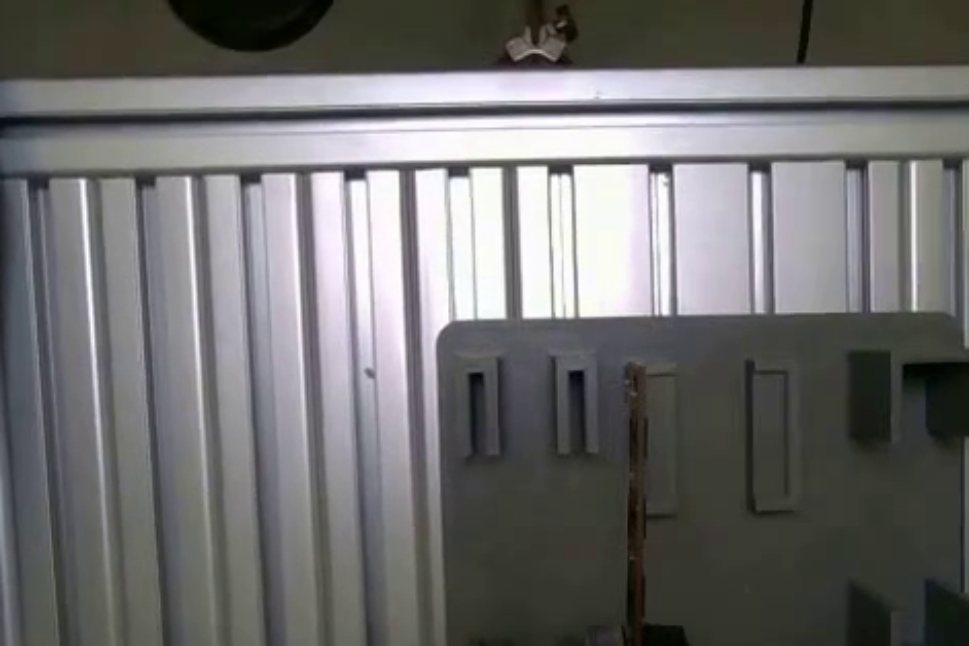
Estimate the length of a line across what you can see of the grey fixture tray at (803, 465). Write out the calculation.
Real size ≈ 20.6 cm
Opposite edges: (445, 527), (961, 527)
Size in pixels = 961 − 445 = 516 px
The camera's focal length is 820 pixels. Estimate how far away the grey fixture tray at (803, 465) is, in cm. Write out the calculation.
Distance = focal length × real size / size in pixels = 820 × 20.6 / 516 = 32.7 cm
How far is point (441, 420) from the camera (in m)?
0.312
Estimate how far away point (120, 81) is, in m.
0.304
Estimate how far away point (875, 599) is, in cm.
30.4
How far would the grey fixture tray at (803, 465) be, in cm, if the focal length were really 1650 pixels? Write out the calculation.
Distance = focal length × real size / size in pixels = 1650 × 20.6 / 516 = 65.9 cm
